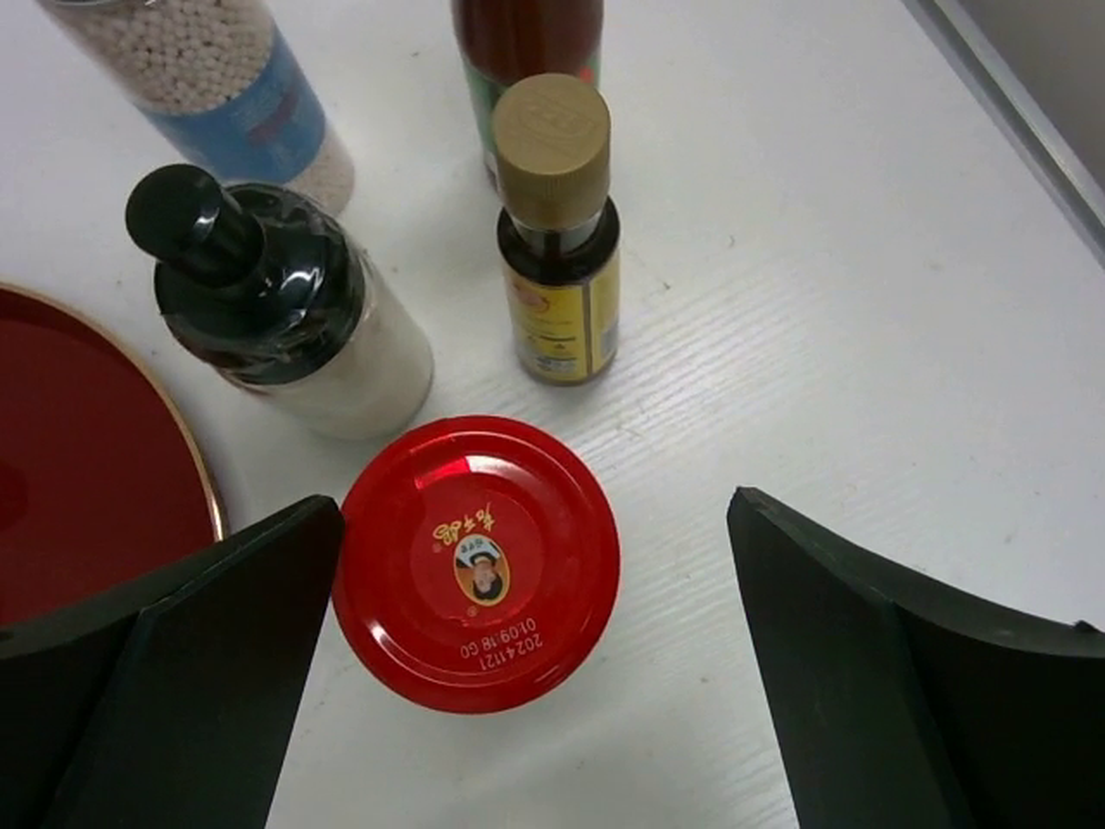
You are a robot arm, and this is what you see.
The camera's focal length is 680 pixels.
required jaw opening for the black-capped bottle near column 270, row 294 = 6 centimeters
